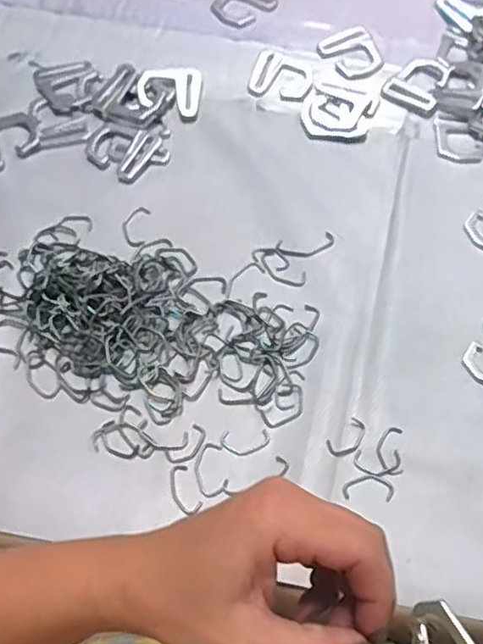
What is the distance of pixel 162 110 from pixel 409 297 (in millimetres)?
260

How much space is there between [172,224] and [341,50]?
0.747 feet

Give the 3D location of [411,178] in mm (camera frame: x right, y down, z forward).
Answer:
(139, -111, 528)

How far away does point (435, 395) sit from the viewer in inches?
17.11

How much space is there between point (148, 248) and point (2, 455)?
18.4cm

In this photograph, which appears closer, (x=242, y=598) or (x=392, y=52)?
(x=242, y=598)

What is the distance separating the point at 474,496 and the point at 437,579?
0.062 m

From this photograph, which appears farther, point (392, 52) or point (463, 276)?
point (392, 52)

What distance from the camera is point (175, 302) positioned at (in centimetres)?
48.6

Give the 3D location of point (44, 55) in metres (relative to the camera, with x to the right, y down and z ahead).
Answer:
(-0.162, -0.218, 0.622)

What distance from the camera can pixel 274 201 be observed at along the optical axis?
0.527 m

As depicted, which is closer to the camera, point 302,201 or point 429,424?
point 429,424

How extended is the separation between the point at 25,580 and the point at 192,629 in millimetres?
78

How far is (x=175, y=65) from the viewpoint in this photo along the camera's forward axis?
602 mm

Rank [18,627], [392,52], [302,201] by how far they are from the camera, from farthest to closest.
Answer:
1. [392,52]
2. [302,201]
3. [18,627]

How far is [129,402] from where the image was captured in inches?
17.88

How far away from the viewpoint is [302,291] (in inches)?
19.22

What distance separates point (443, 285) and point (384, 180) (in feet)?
0.344

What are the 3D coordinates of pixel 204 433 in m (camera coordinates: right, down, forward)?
(-0.024, 0.078, 0.437)

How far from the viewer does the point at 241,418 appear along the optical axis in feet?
1.445

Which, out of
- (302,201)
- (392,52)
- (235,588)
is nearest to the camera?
(235,588)

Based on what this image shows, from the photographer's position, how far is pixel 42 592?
260mm

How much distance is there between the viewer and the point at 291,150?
1.806ft
